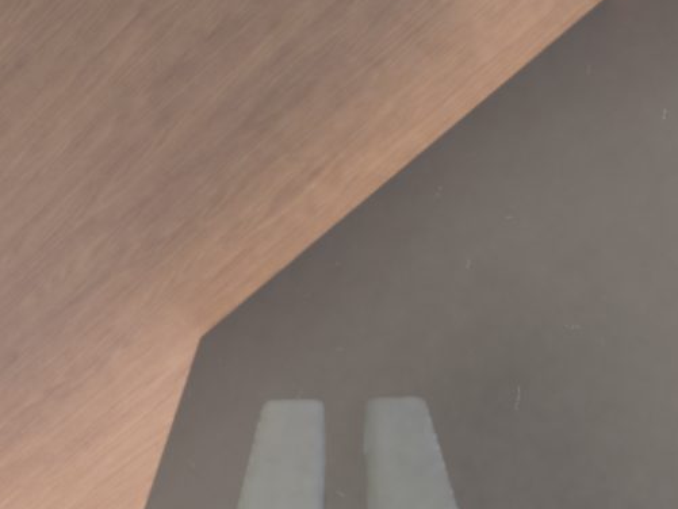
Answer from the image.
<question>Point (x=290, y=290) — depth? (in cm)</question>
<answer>92.9 centimetres</answer>
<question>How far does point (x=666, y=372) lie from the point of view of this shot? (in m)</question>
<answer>0.390 metres</answer>
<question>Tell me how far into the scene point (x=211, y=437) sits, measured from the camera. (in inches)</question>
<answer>30.1 inches</answer>
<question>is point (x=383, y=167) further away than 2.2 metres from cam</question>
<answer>nope</answer>
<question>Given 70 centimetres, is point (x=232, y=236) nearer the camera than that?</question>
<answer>nope</answer>
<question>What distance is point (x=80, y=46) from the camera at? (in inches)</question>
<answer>35.7 inches</answer>
